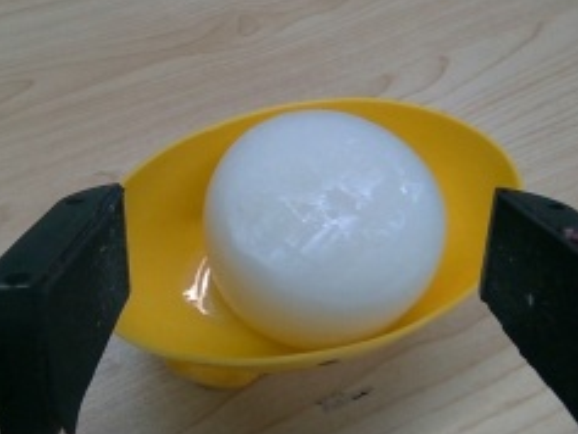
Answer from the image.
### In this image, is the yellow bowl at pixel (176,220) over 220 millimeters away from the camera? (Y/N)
N

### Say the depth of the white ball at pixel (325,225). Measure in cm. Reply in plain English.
The range from the camera to the white ball at pixel (325,225) is 13.4 centimeters.

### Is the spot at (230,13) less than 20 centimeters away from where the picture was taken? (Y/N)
N

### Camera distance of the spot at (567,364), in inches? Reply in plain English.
The spot at (567,364) appears at a camera distance of 3.2 inches.

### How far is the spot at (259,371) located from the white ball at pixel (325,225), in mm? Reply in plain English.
Straight-line distance, the spot at (259,371) to the white ball at pixel (325,225): 40 millimeters.

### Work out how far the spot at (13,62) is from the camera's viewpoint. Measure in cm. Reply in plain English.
Along the camera's viewing axis, the spot at (13,62) is 23.1 centimeters out.

